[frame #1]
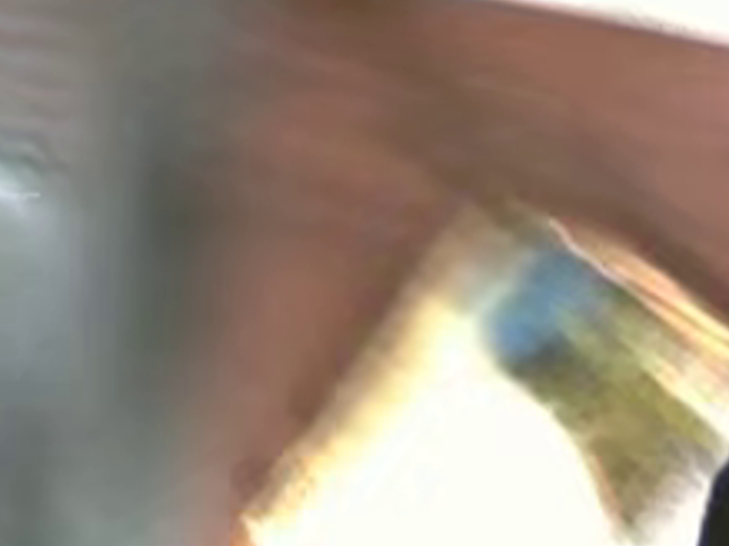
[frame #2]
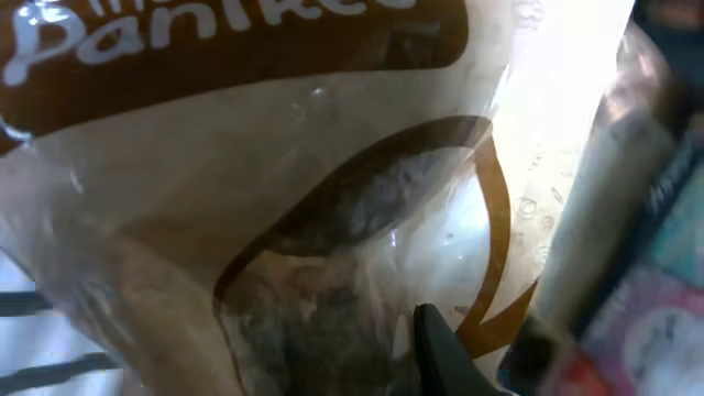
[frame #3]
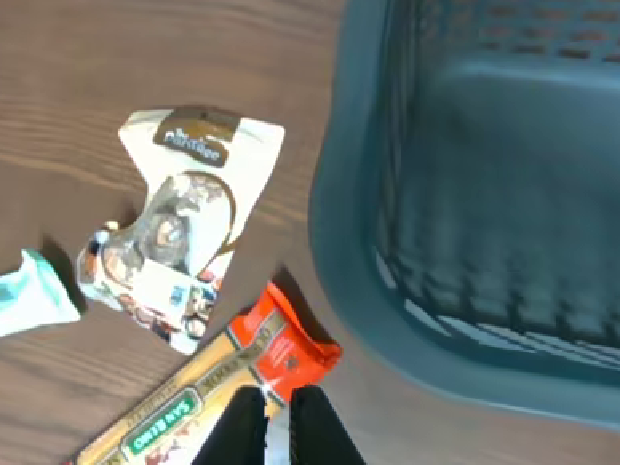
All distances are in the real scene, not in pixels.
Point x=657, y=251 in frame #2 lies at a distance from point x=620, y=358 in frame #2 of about 4.7 centimeters.
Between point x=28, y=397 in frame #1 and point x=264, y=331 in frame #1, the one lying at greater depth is point x=264, y=331 in frame #1.
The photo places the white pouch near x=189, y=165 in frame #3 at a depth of 47.6 centimeters.
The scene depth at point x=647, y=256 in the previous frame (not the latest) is 15.0 centimeters.
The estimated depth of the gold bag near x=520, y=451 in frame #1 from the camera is 45.3 centimeters.
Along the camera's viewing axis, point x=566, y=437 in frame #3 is 43.9 centimeters out.
